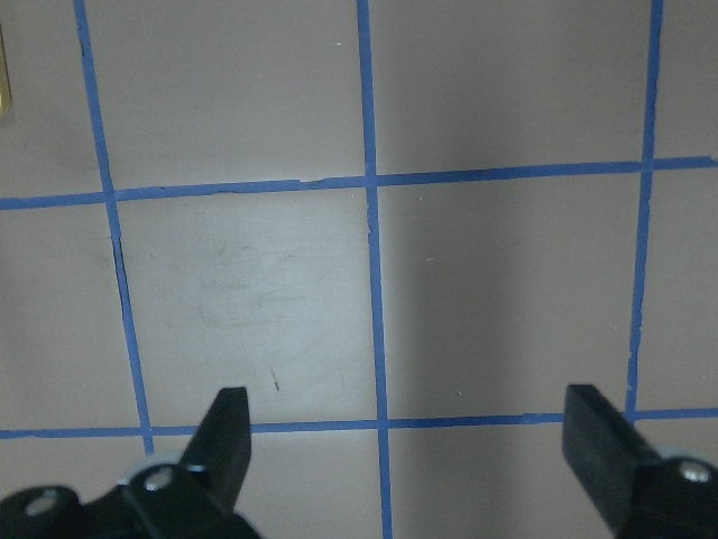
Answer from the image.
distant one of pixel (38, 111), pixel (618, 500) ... pixel (38, 111)
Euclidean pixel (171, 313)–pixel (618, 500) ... 46cm
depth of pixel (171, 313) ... 50cm
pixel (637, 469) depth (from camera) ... 11cm
